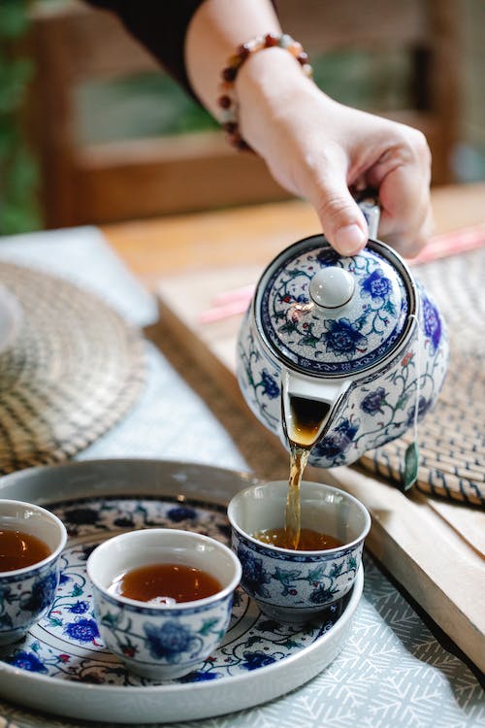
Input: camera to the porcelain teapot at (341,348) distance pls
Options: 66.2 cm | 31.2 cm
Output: 66.2 cm
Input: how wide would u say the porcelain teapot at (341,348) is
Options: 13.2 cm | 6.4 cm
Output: 13.2 cm
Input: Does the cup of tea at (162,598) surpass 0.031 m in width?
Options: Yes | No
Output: Yes
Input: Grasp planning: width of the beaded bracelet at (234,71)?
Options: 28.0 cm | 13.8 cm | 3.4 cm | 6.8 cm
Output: 6.8 cm
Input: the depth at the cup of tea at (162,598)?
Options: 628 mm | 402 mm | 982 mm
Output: 628 mm
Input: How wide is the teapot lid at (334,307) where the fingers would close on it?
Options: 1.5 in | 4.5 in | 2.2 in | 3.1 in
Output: 3.1 in
